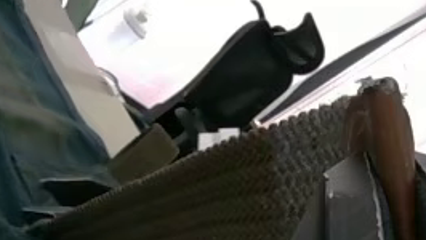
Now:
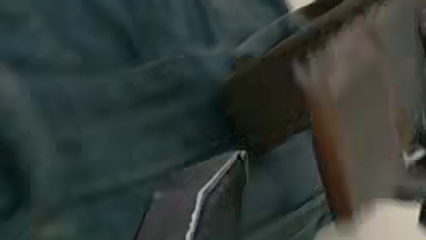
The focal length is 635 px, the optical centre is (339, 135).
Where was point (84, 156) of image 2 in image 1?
out of view
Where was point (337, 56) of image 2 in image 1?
moved
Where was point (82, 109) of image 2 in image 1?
out of view
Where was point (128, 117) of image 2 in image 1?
out of view
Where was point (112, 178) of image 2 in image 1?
out of view
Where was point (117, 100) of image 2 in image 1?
out of view
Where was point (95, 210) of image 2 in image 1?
out of view
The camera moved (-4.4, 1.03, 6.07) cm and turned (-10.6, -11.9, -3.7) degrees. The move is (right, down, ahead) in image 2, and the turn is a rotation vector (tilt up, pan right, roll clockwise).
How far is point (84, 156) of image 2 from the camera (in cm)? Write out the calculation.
Match in image 1: out of view, so can't triangulate
Depth by eye ≈ 20.0 cm
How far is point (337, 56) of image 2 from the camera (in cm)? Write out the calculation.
Match in image 1: it moved, so can't triangulate
Depth by eye ≈ 13.2 cm
